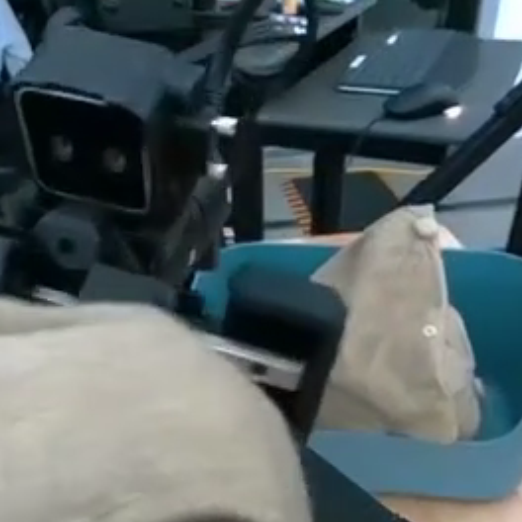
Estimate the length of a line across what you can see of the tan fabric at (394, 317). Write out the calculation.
True span ≈ 14.7 cm
Edges: (392, 212), (398, 432)
Apparent span = √((398 − 392)² + (432 − 212)²) = 220 px
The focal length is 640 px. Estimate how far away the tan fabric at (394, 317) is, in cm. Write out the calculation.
Depth = focal length × true span ÷ apparent span = 640 × 14.7 ÷ 220 = 42.8 cm
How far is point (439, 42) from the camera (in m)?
1.26
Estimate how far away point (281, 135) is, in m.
1.05
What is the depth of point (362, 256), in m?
0.43
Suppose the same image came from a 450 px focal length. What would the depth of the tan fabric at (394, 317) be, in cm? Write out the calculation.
Depth = focal length × true span ÷ apparent span = 450 × 14.7 ÷ 220 = 30.1 cm
